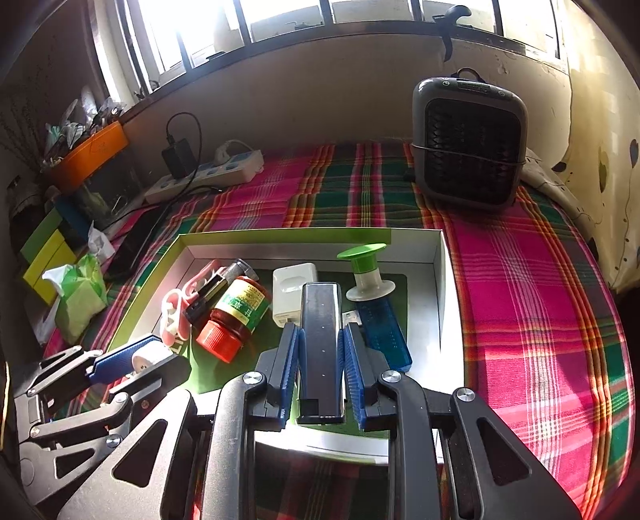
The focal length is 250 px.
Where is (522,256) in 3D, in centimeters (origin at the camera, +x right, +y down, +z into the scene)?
(18.7, -1.1, 16.8)

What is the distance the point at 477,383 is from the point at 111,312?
36.6cm

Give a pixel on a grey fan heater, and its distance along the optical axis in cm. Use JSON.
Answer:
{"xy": [468, 144], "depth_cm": 17.0}

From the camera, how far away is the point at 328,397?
3.63 inches

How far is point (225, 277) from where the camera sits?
18.2cm

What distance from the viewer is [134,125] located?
38.5cm

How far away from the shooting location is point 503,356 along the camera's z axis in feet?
0.395

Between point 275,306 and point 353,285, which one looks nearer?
point 275,306

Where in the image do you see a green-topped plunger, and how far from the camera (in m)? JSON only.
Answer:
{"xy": [366, 265], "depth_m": 0.152}

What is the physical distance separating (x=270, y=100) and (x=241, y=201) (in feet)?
0.657

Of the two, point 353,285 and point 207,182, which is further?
point 207,182

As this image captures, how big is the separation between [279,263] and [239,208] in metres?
0.127

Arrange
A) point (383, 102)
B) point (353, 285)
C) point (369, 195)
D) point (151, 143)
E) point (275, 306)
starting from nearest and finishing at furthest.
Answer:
1. point (275, 306)
2. point (353, 285)
3. point (369, 195)
4. point (383, 102)
5. point (151, 143)

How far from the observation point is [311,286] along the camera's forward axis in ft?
0.453

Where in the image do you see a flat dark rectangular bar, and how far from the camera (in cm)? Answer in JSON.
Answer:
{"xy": [321, 344], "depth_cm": 11.1}

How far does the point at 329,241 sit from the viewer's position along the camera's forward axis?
0.610 feet

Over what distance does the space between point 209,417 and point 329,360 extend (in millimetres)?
58

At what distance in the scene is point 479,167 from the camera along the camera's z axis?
0.583 feet

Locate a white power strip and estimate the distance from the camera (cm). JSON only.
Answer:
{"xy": [208, 175], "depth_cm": 34.9}

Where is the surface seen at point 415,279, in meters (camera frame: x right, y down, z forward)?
(0.072, 0.008, 0.174)

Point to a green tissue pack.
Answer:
(81, 299)

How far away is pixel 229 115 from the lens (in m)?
0.367
